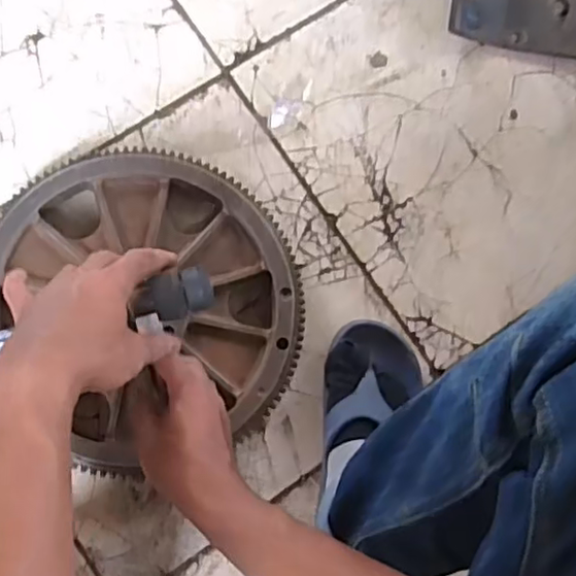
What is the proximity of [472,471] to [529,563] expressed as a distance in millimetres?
66

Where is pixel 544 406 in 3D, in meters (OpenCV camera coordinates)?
(0.121, 0.057, 0.317)

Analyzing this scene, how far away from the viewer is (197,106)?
736mm

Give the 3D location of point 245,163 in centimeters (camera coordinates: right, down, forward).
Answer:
(-4.7, -13.0, 72.8)

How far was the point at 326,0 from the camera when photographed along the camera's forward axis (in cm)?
78.5

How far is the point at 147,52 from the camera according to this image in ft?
2.42

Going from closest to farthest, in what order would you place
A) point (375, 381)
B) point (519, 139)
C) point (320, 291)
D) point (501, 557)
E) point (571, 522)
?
point (571, 522) → point (501, 557) → point (375, 381) → point (320, 291) → point (519, 139)

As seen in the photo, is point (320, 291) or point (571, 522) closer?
point (571, 522)

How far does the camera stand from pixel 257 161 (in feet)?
2.40

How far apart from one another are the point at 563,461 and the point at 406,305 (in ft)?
1.40

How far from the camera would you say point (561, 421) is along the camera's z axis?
1.006ft

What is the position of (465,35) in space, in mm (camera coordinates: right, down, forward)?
(194, -274, 785)

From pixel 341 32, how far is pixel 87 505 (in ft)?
1.90

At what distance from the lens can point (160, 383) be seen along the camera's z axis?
0.47 m

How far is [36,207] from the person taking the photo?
2.092 feet

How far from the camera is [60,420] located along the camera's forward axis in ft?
1.03

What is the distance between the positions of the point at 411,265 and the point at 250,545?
42.6cm

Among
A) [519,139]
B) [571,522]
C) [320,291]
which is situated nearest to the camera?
[571,522]

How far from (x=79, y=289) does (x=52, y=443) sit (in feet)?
0.35

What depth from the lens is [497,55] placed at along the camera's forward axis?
799mm

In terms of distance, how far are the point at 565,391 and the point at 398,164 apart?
48.4 cm

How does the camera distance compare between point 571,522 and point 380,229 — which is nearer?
point 571,522

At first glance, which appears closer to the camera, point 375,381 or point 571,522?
point 571,522
